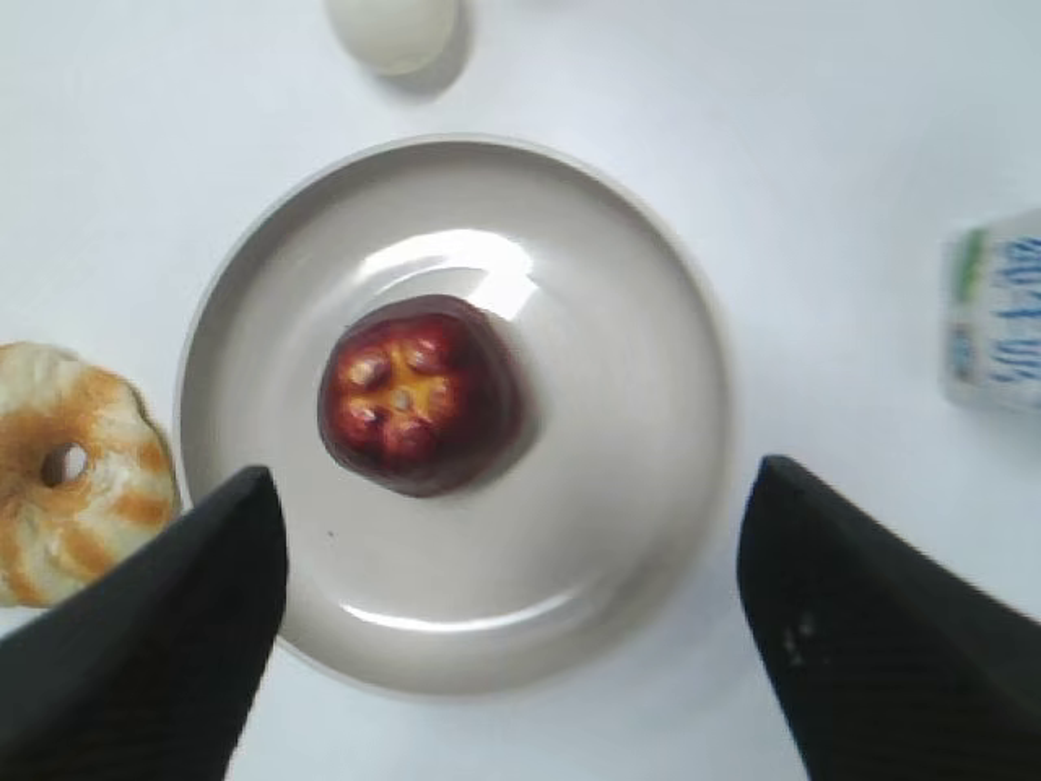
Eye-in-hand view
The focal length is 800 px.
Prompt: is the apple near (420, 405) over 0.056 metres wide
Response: Yep.

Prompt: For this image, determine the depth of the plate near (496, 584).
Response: Around 0.305 metres.

